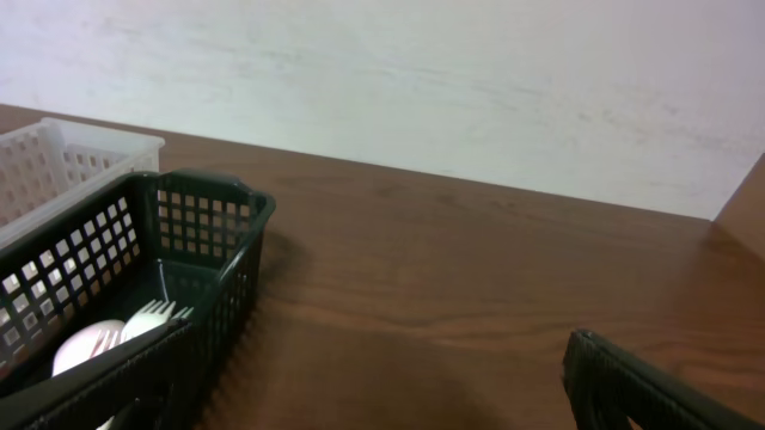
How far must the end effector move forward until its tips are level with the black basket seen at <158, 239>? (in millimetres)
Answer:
About 226mm.
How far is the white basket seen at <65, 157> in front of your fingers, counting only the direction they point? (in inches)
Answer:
Roughly 11in ahead of the tips.
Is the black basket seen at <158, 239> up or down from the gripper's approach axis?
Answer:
You'd move down.
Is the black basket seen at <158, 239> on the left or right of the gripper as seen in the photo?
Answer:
My answer: left.
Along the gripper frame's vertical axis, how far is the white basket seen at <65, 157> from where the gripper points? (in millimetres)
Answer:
Go 33mm down.
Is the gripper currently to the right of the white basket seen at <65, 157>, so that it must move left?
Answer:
yep
